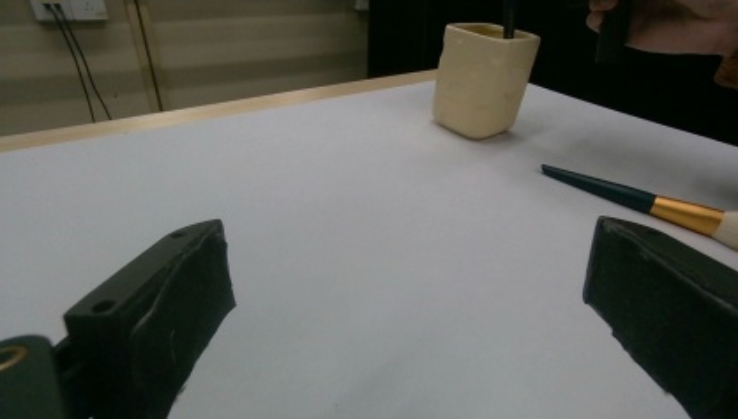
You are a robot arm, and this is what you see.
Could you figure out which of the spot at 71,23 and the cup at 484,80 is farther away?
That's the spot at 71,23.

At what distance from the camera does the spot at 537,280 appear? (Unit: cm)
25.5 cm, roughly.

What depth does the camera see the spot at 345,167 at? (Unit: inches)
The spot at 345,167 sits about 14.1 in away.

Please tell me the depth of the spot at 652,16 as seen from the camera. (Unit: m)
0.356 m from the camera.

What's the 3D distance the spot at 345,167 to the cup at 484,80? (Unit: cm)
About 17.2 cm.

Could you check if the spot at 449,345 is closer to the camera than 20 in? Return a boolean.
true

